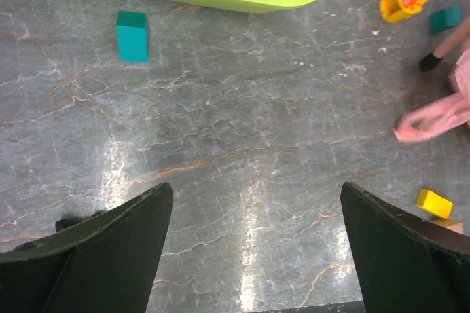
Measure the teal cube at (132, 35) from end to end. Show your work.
Real size ≈ 4.8 cm
Opposite edges: (132, 11), (132, 61)
Apparent size = 61 − 11 = 50 px
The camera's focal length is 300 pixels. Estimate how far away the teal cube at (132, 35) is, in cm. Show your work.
Depth = focal length × real size / apparent size = 300 × 4.8 / 50 = 28.8 cm
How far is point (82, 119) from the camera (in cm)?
27.5
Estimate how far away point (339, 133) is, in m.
0.365
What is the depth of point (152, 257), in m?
0.120
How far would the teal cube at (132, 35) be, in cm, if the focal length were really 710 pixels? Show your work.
Depth = focal length × real size / apparent size = 710 × 4.8 / 50 = 68.2 cm
